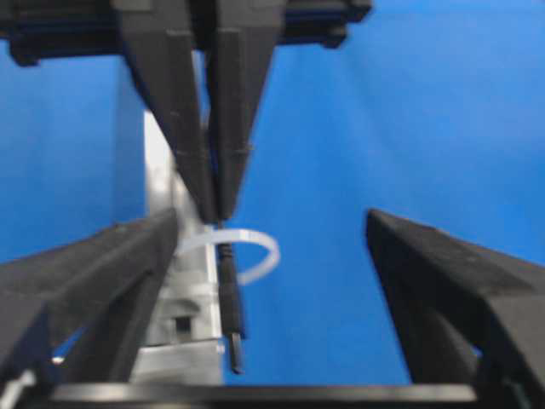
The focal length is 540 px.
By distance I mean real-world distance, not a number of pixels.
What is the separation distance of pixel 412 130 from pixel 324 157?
0.06 metres

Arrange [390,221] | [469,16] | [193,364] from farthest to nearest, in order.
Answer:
[469,16]
[193,364]
[390,221]

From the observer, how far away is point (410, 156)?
319 millimetres

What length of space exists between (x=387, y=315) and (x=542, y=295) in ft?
0.59

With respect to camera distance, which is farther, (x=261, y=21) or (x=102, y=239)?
(x=261, y=21)

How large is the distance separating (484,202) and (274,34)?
17.6 cm

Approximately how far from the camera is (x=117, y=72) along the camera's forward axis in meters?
0.35

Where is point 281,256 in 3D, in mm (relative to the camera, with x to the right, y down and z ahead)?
(9, 28, 275)

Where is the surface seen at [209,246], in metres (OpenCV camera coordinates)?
(-0.024, 0.020, 0.240)

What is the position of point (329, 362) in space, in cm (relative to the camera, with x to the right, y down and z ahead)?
(3.0, 7.3, 24.4)

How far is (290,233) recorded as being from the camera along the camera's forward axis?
28.3 cm

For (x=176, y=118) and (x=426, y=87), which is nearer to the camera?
(x=176, y=118)

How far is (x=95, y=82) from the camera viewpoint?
1.117 ft

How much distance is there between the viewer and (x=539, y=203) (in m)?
0.30

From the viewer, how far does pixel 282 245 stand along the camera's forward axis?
0.914 feet

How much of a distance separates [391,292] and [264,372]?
11.9 centimetres

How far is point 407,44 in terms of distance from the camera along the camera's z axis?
1.241 ft

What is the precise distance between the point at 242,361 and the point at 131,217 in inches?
4.92

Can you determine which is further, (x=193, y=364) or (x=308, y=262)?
(x=308, y=262)

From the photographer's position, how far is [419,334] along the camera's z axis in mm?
123

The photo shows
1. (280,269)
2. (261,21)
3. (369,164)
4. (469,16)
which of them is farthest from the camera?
(469,16)

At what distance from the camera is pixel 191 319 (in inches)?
8.73

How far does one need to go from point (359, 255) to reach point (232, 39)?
140 millimetres
